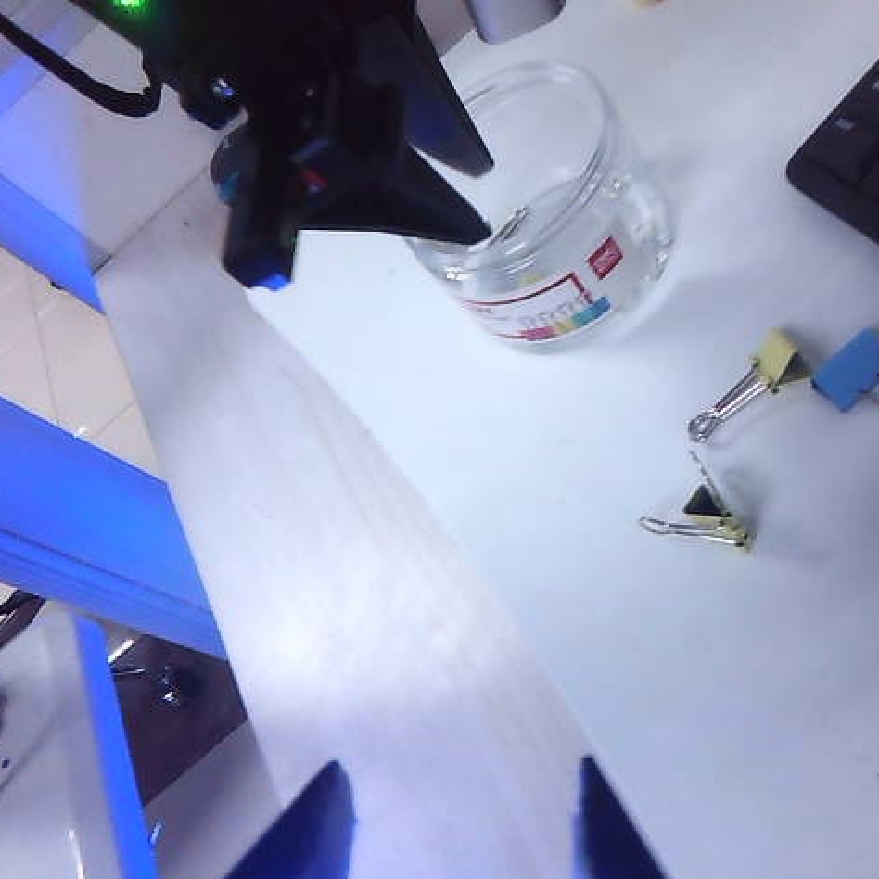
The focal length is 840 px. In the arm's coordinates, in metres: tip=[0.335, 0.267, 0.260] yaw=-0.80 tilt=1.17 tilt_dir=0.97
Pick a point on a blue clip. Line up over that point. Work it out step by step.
Blue clip: pixel (857, 369)
Spot straight below the gripper: below the image
Offset right in the image: about 0.047 m
Offset up in the image: about 0.157 m
Image right, in the arm's axes = (cos(yaw), sin(yaw)) = (cos(-0.80), sin(-0.80)) = (0.697, -0.717)
Image up, in the arm's axes = (-sin(yaw), cos(yaw)) = (0.717, 0.697)
Move = offset right * image right + offset up * image up = 0.047 * (0.697, -0.717) + 0.157 * (0.717, 0.697) = (0.145, 0.076) m
New position = tip + move = (0.335, 0.267) + (0.145, 0.076) = (0.480, 0.343) m
Distance to move = sqrt(0.145^2 + 0.076^2) = 0.164 m
Lined up already (within 0.02 m)? 0.164 >= 0.02, so no
